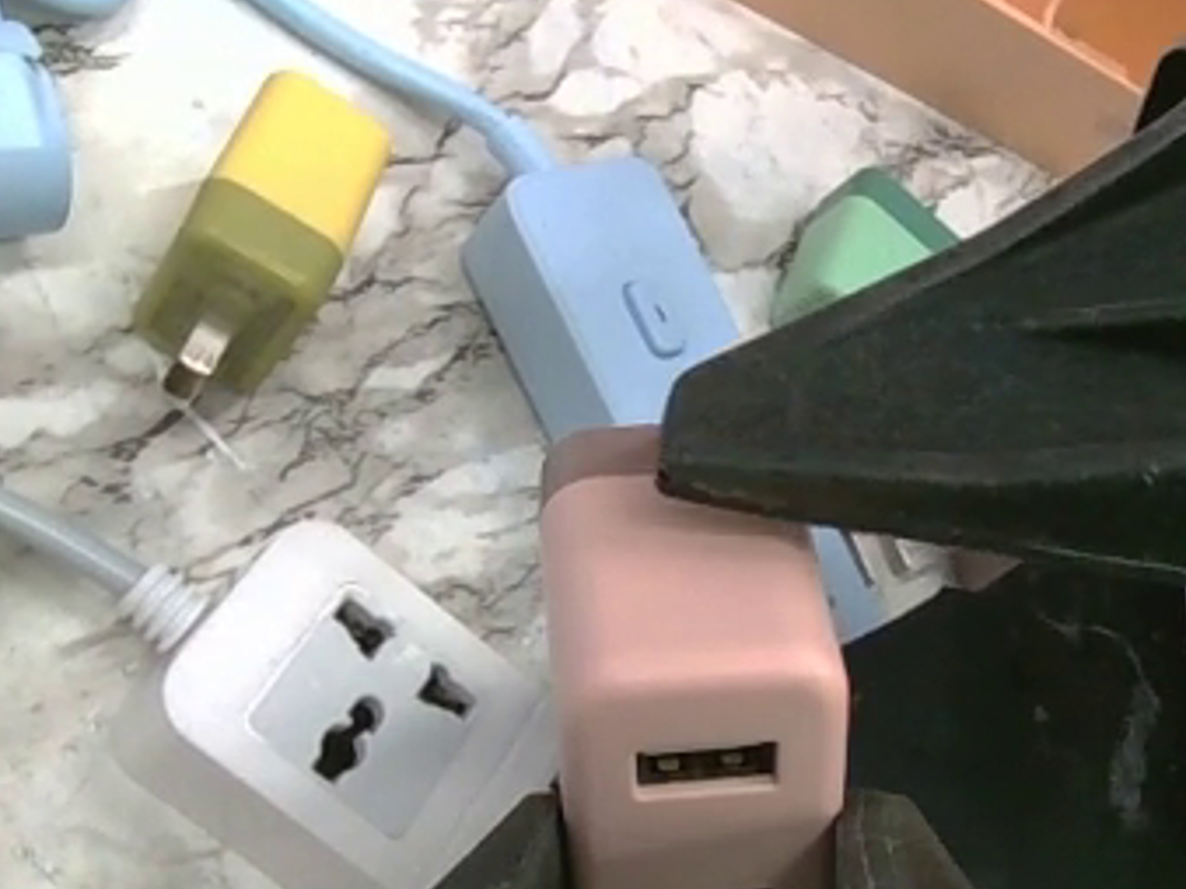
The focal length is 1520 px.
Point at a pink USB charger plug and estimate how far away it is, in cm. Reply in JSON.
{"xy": [683, 698], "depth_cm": 13.1}
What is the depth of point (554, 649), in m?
0.136
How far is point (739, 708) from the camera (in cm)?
13.2
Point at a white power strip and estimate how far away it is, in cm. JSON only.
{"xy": [337, 698], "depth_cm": 26.0}
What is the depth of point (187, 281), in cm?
26.9
